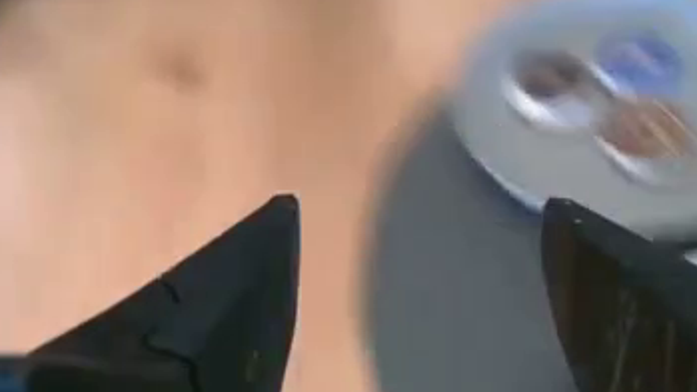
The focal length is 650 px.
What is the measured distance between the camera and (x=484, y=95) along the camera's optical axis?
390mm

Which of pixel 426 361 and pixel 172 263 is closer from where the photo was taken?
pixel 426 361

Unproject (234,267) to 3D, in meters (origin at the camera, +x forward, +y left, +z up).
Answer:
(0.079, 0.014, -0.008)

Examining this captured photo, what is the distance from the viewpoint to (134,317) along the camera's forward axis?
2.64 inches

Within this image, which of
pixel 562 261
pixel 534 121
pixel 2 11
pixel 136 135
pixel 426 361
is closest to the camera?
pixel 562 261

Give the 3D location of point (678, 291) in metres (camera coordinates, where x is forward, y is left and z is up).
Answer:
(0.071, -0.036, -0.010)

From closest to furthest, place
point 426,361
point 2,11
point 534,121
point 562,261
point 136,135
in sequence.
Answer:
point 562,261 → point 426,361 → point 534,121 → point 136,135 → point 2,11

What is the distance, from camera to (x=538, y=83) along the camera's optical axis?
15.24 inches

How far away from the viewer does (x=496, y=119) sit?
378 mm

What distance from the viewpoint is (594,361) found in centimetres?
9.1

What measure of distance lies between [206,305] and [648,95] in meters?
0.36

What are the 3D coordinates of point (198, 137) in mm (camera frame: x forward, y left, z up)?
(427, 98, 39)

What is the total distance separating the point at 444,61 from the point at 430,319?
17.8 centimetres

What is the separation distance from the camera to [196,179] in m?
0.41

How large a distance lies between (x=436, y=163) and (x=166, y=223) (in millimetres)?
165

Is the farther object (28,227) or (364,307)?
(28,227)

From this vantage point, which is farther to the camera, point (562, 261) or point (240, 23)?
point (240, 23)

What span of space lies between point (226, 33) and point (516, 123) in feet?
0.77

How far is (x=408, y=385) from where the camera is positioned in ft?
1.01

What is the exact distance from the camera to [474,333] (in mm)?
314

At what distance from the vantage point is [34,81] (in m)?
0.50

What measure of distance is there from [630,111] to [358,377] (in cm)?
21.1

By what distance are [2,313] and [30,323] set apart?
2.2 centimetres
